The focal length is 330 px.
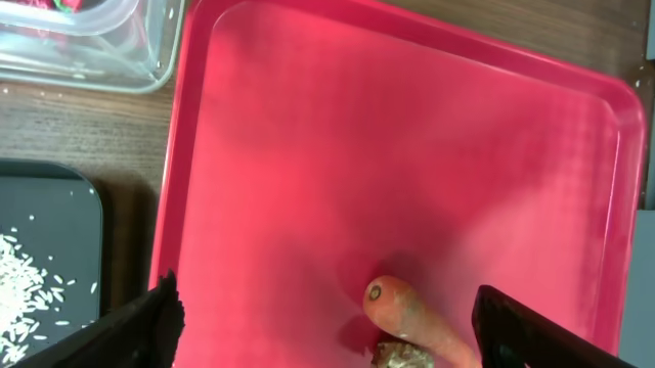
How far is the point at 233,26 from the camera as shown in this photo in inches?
8.57

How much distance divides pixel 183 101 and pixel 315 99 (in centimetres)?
8.7

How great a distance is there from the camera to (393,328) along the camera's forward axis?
0.224 meters

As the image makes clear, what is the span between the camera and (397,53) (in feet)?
0.829

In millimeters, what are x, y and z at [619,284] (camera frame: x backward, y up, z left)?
(-316, -96, -280)

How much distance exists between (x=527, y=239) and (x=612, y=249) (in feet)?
0.332

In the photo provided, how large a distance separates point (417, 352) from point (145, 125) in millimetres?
240

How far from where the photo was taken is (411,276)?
0.264 meters

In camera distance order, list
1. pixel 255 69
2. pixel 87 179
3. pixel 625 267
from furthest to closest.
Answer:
pixel 625 267 > pixel 255 69 > pixel 87 179

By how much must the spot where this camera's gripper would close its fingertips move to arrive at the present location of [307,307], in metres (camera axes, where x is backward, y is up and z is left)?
(-0.145, -0.055, 0.014)

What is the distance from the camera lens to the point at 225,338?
0.735 feet

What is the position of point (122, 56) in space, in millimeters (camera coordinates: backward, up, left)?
(-197, 77, 123)

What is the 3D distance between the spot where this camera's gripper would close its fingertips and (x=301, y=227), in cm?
14.2

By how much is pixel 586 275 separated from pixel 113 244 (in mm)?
404

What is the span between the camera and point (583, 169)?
313mm

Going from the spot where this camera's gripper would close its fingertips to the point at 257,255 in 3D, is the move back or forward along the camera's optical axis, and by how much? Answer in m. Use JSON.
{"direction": "forward", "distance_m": 0.133}

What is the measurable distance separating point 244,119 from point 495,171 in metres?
0.212

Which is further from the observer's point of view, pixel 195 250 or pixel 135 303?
pixel 195 250

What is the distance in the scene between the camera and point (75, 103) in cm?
19.5

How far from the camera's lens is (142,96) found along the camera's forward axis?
20.5cm

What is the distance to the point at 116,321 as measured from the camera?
0.228 feet

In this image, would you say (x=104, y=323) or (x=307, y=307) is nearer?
(x=104, y=323)

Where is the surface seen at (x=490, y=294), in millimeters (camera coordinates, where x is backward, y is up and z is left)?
(-86, -29, -42)

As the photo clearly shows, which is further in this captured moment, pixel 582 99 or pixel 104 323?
pixel 582 99

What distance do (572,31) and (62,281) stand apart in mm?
447

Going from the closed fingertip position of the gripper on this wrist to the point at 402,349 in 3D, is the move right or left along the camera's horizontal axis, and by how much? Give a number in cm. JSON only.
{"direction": "right", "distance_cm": 5.5}

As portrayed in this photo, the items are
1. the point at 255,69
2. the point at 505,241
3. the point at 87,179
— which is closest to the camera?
the point at 87,179
